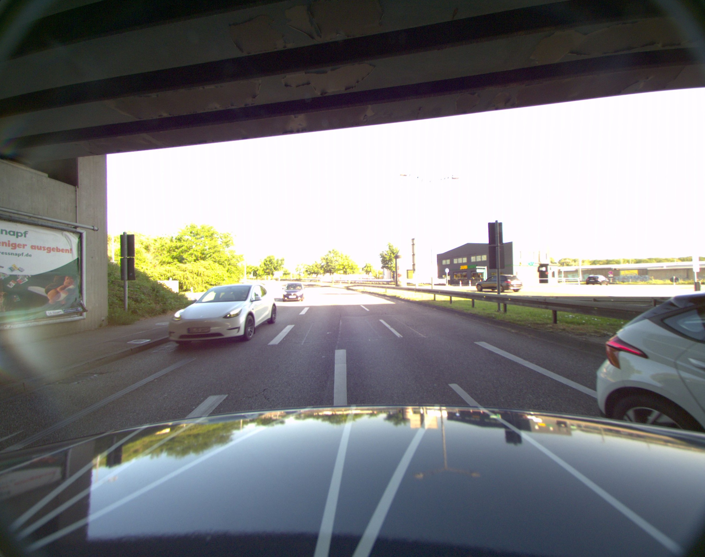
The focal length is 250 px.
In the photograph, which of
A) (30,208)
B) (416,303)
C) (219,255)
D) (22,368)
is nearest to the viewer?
(22,368)

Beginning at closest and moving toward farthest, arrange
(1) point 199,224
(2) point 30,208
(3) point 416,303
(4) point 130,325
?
(2) point 30,208 → (4) point 130,325 → (3) point 416,303 → (1) point 199,224

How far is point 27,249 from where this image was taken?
6345mm

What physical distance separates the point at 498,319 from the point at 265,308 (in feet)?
26.4

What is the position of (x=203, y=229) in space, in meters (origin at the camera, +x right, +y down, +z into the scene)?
(-32.24, -10.98, 53.04)

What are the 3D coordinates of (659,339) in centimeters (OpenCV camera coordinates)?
(227, 43, 184)

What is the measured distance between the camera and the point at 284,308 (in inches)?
638

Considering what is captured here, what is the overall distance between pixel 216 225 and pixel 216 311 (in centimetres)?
5956

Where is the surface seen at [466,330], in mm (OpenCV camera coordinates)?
(3520, 1541, 7726)

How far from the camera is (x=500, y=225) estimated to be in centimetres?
953

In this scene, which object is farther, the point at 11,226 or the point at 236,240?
the point at 236,240

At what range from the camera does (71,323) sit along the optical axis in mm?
7254

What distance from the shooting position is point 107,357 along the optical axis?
5639 mm

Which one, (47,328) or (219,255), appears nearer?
(47,328)

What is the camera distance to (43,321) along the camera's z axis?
258 inches

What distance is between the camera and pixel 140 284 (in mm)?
13899

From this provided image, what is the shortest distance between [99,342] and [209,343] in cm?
376

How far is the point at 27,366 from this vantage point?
4.98m

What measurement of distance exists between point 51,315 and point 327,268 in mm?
58108

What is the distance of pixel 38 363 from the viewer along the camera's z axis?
5211 mm

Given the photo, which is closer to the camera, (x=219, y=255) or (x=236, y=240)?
(x=219, y=255)

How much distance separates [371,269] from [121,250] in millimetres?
57664

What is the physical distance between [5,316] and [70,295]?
1378 mm
